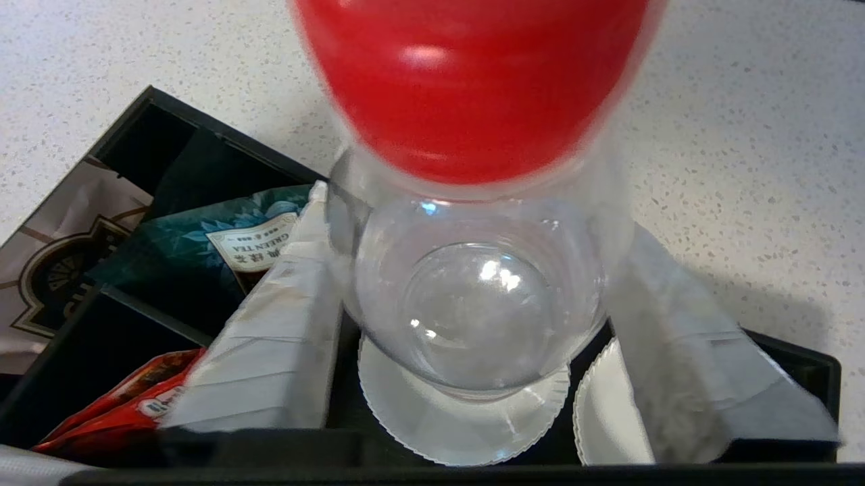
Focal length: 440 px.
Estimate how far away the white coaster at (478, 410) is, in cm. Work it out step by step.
True size ≈ 9.0 cm
Opposite edges: (364, 394), (553, 422)
Apparent size = √((553 - 364)² + (422 - 394)²) = 191 px
Depth = focal length · true size / apparent size = 440 · 9.0 / 191 = 20.7 cm
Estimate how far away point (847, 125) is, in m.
0.265
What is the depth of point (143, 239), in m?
0.169
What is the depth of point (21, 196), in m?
0.297
